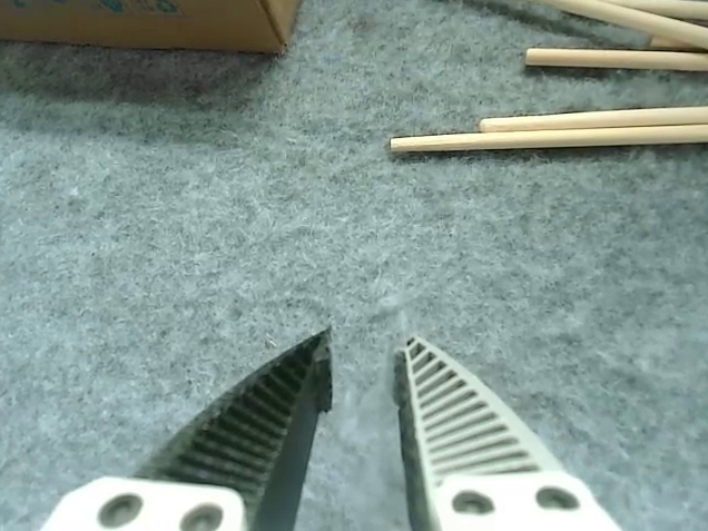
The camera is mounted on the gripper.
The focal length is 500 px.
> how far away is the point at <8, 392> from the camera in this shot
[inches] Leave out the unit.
7.0
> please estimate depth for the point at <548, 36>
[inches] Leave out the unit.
7.1
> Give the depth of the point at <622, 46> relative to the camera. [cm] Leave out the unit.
17.5
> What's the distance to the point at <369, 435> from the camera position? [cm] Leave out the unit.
15.3
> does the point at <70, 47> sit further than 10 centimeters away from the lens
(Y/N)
Y
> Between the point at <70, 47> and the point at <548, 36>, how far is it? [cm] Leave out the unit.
19.7
